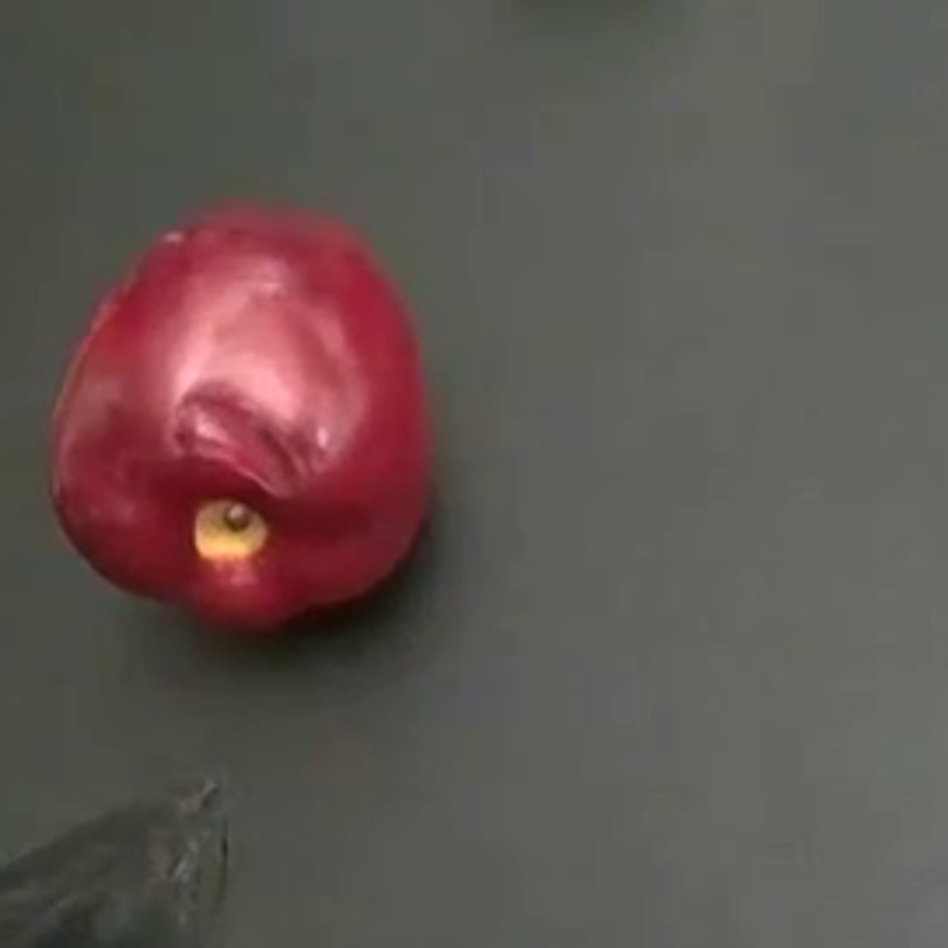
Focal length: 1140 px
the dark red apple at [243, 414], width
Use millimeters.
Maybe 66 millimeters.

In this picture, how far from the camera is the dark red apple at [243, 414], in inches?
7.6 inches, roughly.

